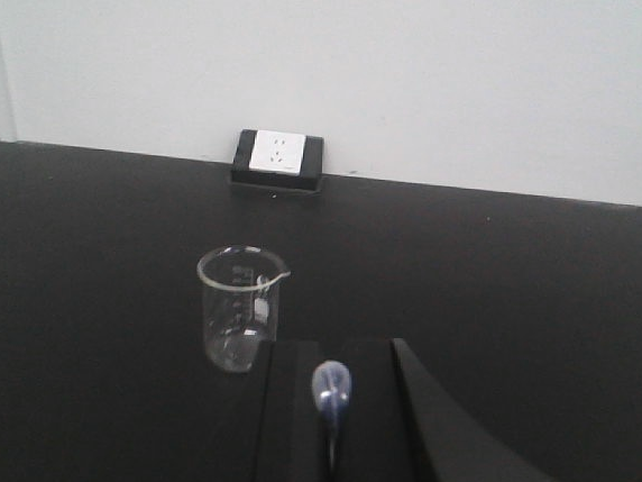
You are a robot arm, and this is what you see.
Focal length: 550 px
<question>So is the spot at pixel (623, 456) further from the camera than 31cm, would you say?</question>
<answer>yes</answer>
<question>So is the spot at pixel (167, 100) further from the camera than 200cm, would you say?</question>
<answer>no</answer>
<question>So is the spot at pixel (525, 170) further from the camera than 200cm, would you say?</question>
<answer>no</answer>
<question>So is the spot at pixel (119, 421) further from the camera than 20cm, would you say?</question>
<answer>yes</answer>
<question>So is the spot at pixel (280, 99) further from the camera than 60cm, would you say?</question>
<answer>yes</answer>
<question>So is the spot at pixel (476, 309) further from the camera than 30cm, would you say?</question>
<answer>yes</answer>
